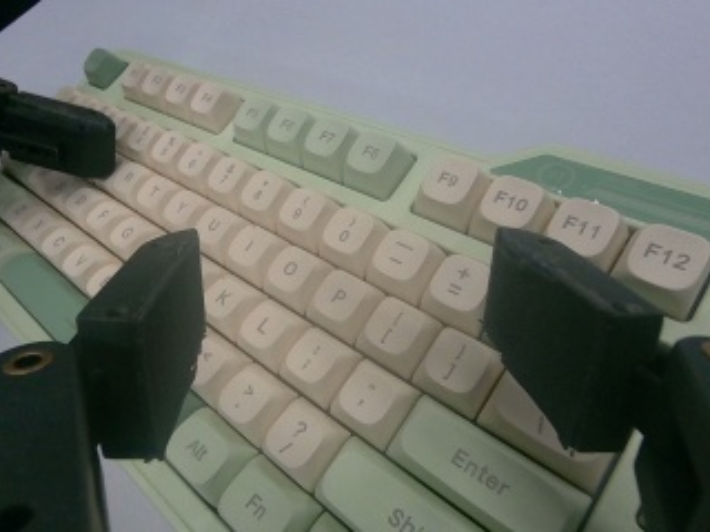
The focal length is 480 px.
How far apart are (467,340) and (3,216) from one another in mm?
206

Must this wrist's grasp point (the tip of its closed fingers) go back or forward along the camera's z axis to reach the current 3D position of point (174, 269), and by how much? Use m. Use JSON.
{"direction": "back", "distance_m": 0.031}

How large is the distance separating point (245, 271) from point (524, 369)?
0.309 ft

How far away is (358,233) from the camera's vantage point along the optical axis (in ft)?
0.475

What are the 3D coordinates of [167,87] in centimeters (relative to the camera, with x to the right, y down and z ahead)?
(-8.4, -8.0, 21.0)

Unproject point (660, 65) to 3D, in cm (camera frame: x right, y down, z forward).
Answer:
(12.0, -7.9, 20.0)

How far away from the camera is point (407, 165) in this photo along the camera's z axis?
0.523ft

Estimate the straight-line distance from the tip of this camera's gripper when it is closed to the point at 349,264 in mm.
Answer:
33

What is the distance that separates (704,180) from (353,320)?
12.7 cm

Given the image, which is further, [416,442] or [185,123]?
[185,123]

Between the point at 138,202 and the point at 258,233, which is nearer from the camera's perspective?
the point at 258,233

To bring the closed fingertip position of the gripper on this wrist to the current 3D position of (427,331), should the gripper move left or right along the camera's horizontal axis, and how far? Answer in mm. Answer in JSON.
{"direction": "right", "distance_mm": 20}

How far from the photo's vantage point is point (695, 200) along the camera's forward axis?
13.1cm

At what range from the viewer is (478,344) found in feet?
0.402

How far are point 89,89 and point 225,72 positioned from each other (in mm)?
75

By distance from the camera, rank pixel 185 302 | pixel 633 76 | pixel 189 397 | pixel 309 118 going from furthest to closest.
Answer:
1. pixel 633 76
2. pixel 309 118
3. pixel 189 397
4. pixel 185 302

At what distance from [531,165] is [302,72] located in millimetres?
154

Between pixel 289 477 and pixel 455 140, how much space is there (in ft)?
0.483

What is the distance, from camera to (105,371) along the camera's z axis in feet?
0.220

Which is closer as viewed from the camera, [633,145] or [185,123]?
[633,145]

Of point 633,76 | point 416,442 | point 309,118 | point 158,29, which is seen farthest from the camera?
point 158,29

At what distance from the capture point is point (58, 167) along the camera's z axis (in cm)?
19.0

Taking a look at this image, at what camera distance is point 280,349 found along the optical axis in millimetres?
136

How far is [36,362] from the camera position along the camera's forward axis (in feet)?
0.212

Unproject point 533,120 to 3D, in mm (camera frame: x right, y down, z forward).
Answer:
(71, -59, 201)

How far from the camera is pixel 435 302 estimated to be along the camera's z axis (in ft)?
0.426

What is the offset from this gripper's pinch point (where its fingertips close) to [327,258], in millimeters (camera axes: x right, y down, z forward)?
(-7, -9, 37)
